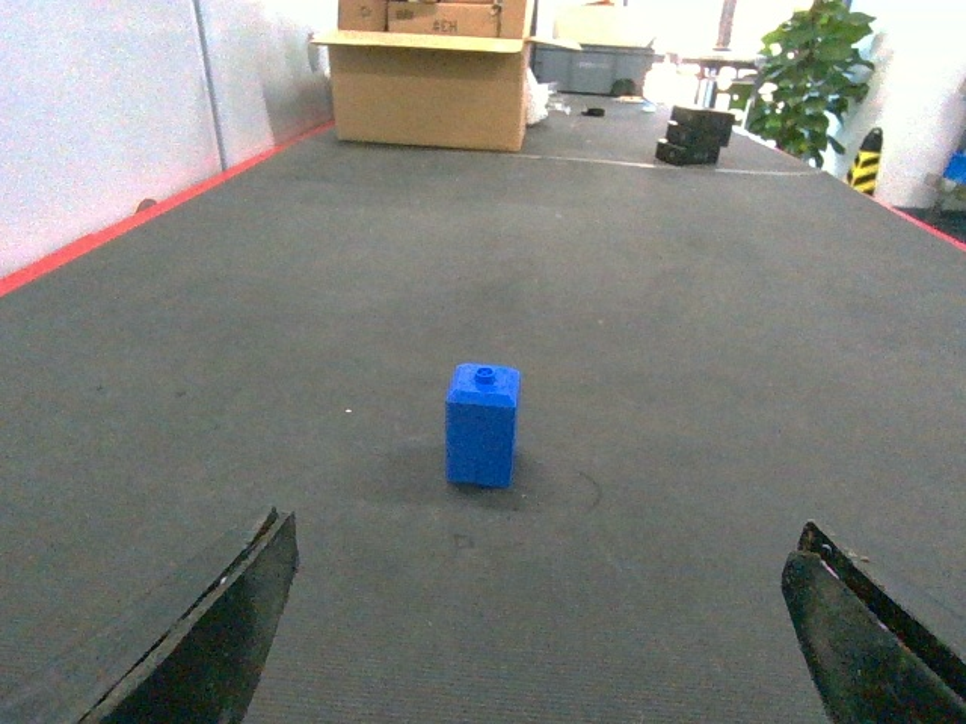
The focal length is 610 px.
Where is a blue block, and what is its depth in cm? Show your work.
Pixel: (483, 426)
Opposite edges: (475, 485), (485, 365)
Apparent size = sqrt((485 - 475)^2 + (485 - 365)^2) = 120 px
True size ≈ 8.3 cm
Distance from the camera = focal length * true size / apparent size = 610 * 8.3 / 120 = 42.2 cm
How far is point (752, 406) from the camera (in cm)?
52.6
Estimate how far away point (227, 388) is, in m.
0.52
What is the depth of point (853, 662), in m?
0.08
